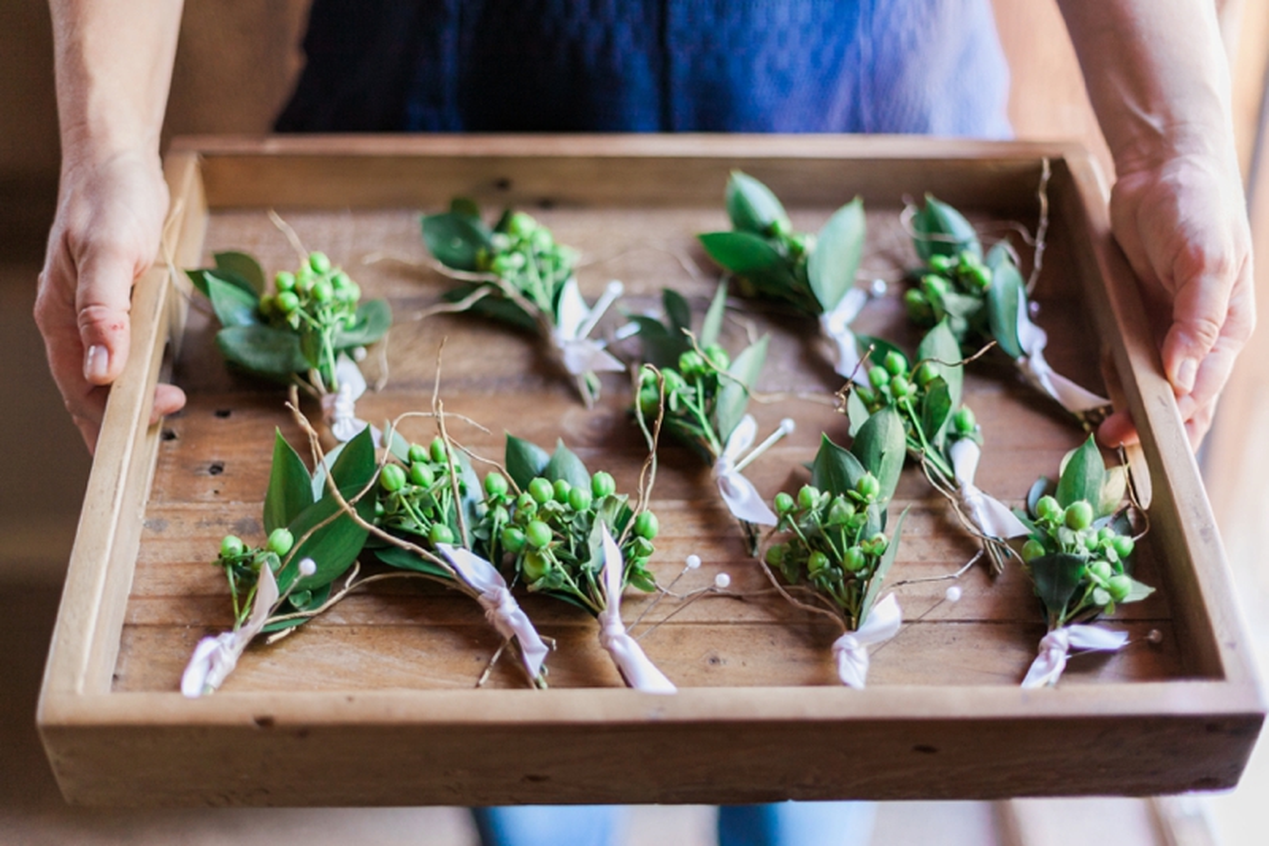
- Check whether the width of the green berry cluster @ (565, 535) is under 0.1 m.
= Yes.
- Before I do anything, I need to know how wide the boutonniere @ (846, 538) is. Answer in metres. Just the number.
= 0.050
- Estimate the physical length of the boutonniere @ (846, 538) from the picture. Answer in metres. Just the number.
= 0.111
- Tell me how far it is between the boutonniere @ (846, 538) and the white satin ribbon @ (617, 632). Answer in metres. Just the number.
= 0.104
